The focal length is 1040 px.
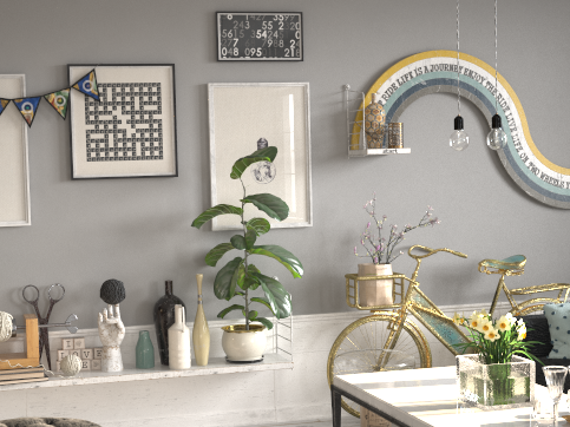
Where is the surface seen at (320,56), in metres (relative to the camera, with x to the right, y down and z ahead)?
(0.19, -0.88, 5.88)

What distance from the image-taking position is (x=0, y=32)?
533 centimetres

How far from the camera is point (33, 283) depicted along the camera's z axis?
5422 mm

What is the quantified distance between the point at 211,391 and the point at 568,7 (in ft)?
10.1

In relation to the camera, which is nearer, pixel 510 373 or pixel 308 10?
pixel 510 373

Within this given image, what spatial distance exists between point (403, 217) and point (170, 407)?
1.71m

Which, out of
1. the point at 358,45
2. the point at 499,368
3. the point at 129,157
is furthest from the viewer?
the point at 358,45

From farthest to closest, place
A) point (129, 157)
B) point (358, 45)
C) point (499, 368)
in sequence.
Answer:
1. point (358, 45)
2. point (129, 157)
3. point (499, 368)

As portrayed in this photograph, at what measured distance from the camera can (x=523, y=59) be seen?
6.27 m

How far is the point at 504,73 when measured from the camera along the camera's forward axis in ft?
20.4

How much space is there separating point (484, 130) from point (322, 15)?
1182 mm

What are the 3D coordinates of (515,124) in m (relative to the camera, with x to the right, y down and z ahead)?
(1.34, -0.52, 6.22)

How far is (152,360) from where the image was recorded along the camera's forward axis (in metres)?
5.45

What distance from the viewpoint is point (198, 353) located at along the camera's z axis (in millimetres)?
5467

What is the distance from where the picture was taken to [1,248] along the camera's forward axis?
17.6 ft

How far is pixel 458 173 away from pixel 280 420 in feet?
5.77

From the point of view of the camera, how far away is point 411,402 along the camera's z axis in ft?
13.3

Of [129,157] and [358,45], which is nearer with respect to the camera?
[129,157]

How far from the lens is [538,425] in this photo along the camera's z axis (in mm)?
3681

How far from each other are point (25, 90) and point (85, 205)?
680 millimetres

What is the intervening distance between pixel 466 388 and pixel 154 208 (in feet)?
7.34

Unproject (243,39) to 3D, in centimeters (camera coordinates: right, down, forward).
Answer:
(-23, -95, 571)

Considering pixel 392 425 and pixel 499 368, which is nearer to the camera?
pixel 499 368
